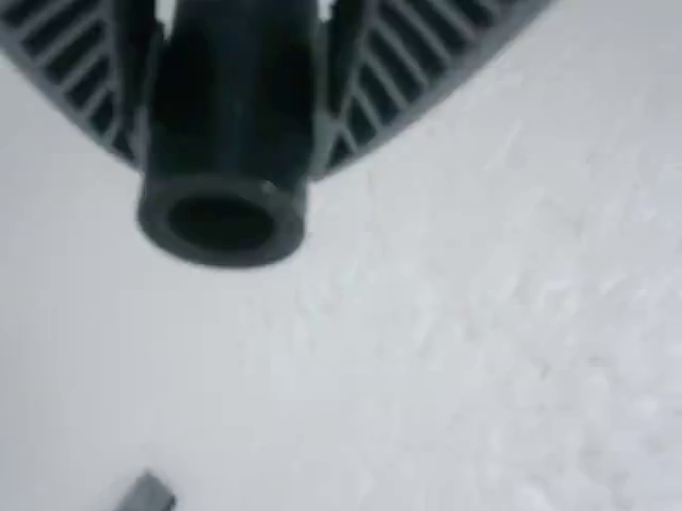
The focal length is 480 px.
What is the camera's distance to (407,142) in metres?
0.188

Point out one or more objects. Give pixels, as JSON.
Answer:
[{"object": "black sleeve", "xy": [221, 160]}]
